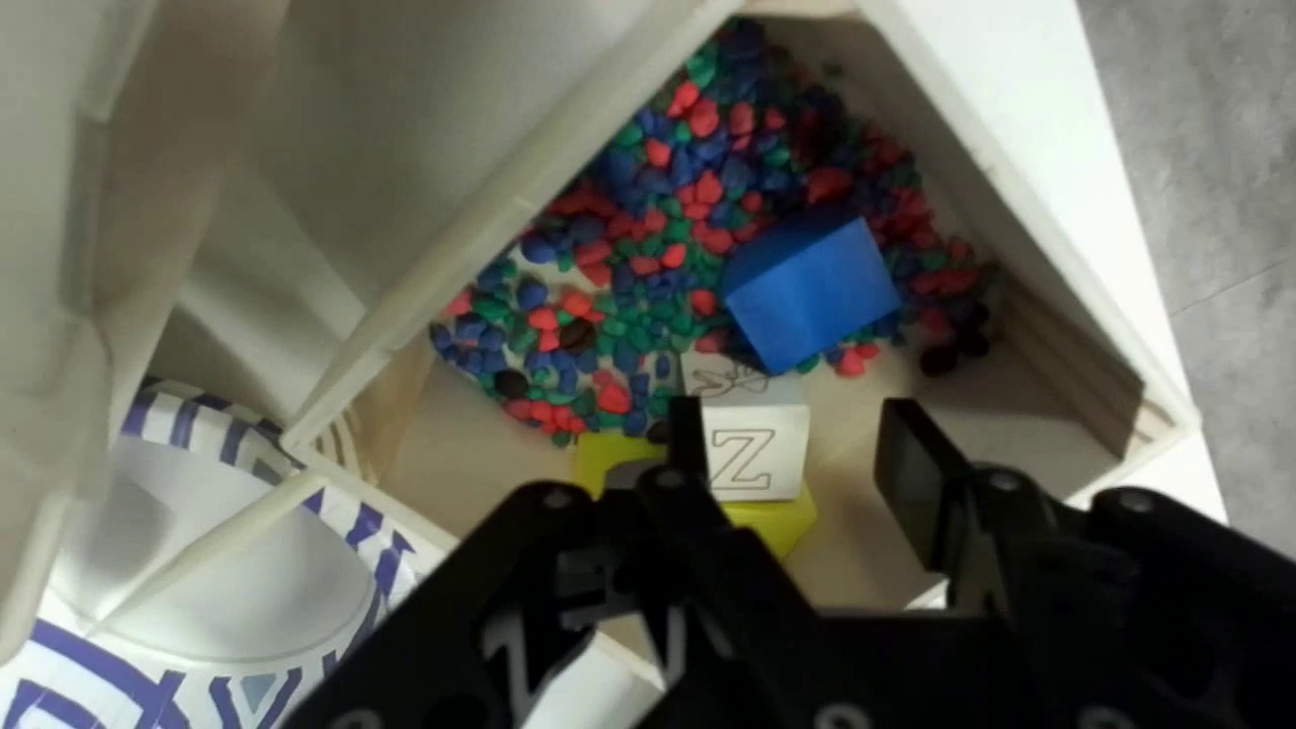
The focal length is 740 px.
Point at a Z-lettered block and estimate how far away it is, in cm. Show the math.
Position in the image: (753, 403)
Edge pixels: (745, 365), (745, 500)
Apparent size = 500 - 365 = 135 px
Real size ≈ 3.5 cm
Distance = focal length · real size / apparent size = 740 · 3.5 / 135 = 19.2 cm
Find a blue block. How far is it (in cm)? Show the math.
Position in the image: (807, 290)
Edge pixels: (736, 322), (875, 245)
Apparent size = √((875 - 736)² + (322 - 245)²) = 159 px
Real size ≈ 3.6 cm
Distance = focal length · real size / apparent size = 740 · 3.6 / 159 = 16.8 cm
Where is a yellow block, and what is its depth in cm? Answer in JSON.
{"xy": [781, 519], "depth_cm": 19.6}
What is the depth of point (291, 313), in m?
0.194
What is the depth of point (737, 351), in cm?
19.8
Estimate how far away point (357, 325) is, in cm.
19.2
